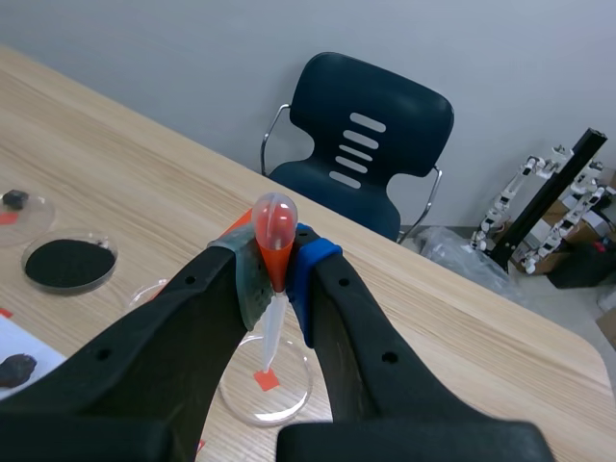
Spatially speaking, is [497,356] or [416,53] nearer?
[497,356]

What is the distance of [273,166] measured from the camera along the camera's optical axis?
1.36 meters

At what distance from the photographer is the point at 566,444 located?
413mm

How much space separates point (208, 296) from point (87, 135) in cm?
61.1

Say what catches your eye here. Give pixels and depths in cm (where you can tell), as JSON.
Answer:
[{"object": "plastic pipette", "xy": [274, 236], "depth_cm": 10.2}, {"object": "clear petri dish", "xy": [291, 397]}]

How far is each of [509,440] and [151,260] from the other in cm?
45.1

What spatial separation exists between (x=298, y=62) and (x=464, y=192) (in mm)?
988

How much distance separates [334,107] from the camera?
1.06 m

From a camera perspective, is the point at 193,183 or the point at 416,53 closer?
the point at 193,183

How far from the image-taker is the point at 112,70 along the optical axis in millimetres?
1079

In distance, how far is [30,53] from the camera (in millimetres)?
1025

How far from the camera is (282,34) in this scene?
42.18 inches

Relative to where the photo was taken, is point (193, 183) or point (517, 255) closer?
point (193, 183)

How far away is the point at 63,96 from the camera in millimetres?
637

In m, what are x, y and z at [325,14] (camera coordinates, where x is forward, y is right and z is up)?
(1.049, 0.034, 0.602)

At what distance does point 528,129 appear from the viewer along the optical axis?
1.46 meters

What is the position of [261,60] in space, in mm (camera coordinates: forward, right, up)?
(1115, -155, 503)

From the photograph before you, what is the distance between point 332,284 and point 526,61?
146.8 cm
